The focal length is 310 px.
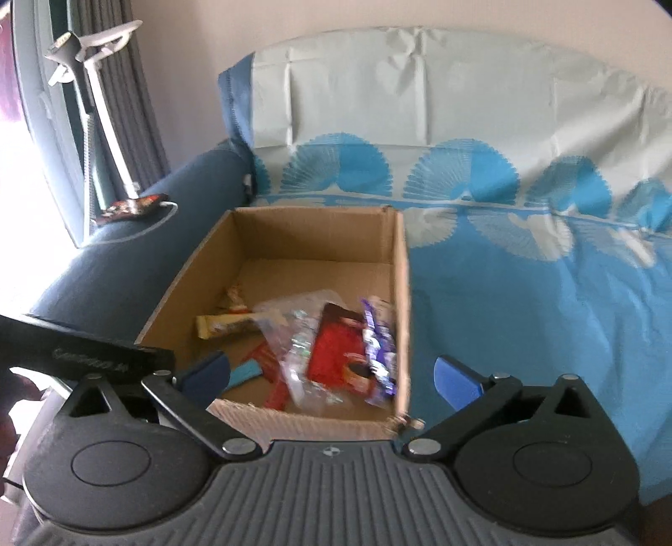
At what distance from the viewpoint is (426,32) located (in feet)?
1.69

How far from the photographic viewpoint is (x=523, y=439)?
0.05 metres

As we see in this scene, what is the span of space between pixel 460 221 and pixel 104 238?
69.3cm

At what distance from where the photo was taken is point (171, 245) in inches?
19.19

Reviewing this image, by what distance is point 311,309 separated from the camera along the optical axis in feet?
1.26

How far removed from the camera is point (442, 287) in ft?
1.65

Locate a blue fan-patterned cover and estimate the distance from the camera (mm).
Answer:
(525, 294), 463 mm

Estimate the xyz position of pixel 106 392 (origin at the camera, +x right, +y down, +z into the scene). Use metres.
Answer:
(-0.066, 0.032, 0.069)

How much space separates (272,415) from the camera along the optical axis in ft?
0.75

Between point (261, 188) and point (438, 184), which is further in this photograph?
point (261, 188)

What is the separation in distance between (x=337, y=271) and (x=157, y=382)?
44.2cm

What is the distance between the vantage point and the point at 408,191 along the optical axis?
0.68m

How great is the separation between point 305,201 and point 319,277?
279 millimetres

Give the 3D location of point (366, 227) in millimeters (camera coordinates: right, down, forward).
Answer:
(53, -86, 489)

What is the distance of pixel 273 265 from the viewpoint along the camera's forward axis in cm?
54.0

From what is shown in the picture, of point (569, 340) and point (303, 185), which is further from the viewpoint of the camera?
point (303, 185)

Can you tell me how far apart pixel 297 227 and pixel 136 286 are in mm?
279

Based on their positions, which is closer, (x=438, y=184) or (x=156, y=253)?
(x=156, y=253)
